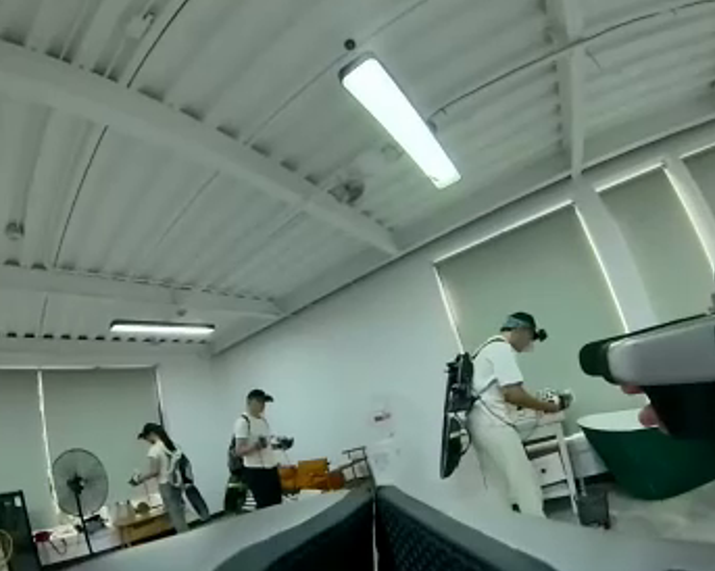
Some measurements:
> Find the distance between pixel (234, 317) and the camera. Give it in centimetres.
About 446.7 cm
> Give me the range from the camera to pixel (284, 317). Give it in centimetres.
About 438.0 cm
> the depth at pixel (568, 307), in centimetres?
About 265.1 cm
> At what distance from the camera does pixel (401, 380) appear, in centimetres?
About 328.8 cm
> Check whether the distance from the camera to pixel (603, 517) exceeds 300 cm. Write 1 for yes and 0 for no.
0
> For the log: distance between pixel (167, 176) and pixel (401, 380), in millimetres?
About 2833 mm
